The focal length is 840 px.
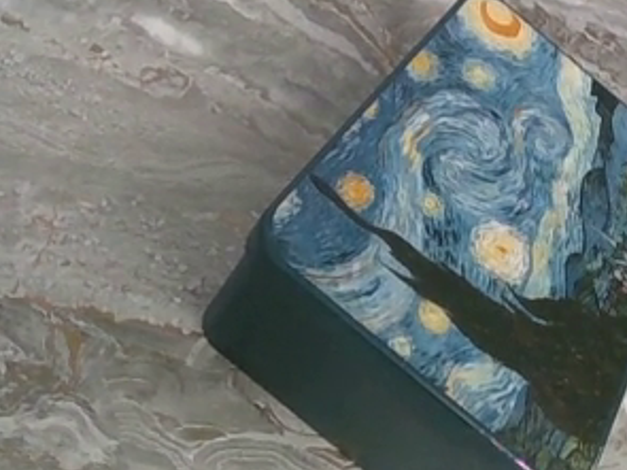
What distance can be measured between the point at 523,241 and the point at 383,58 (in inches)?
6.25

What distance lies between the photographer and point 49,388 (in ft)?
0.923

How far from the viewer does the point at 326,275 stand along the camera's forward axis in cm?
25.0

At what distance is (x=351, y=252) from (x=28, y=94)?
0.153m

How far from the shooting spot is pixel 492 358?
25.9cm

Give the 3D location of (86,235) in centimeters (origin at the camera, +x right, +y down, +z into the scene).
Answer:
(-8.2, 0.0, 31.0)

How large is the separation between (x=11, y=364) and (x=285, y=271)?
101 mm

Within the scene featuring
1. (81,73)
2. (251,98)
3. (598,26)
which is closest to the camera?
(81,73)

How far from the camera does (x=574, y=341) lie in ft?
0.902

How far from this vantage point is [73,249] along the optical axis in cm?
30.6

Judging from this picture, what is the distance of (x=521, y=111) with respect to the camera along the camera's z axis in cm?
31.8

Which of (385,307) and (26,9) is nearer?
(385,307)

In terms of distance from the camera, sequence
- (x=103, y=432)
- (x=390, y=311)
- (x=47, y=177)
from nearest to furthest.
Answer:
(x=390, y=311) < (x=103, y=432) < (x=47, y=177)

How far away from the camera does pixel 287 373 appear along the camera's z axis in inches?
11.35

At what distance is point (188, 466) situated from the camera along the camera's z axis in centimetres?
28.6

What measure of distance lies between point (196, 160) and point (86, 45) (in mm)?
67

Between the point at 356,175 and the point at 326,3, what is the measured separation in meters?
0.173

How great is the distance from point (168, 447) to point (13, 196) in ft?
0.346

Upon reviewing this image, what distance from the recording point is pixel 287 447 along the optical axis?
0.301 m

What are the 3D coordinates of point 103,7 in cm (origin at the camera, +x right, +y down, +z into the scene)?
(-9.0, -9.8, 36.1)

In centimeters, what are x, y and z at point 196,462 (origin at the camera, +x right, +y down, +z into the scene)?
(-3.9, 7.6, 28.7)

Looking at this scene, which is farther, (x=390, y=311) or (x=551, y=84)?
(x=551, y=84)

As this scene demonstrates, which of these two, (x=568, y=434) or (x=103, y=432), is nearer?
(x=568, y=434)
